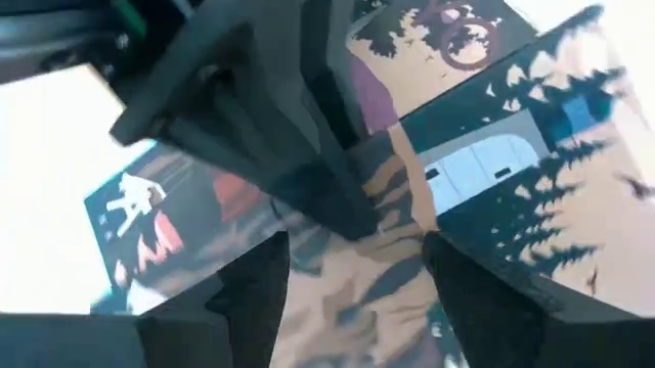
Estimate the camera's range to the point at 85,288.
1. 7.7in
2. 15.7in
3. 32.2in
1. 7.7in
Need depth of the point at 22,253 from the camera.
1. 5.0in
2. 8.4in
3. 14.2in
2. 8.4in
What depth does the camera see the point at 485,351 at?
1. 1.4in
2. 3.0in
2. 3.0in
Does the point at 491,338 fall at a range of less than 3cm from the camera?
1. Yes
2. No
2. No
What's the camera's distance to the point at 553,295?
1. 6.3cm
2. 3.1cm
1. 6.3cm
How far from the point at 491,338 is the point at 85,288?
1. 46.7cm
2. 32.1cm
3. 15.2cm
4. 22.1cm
4. 22.1cm
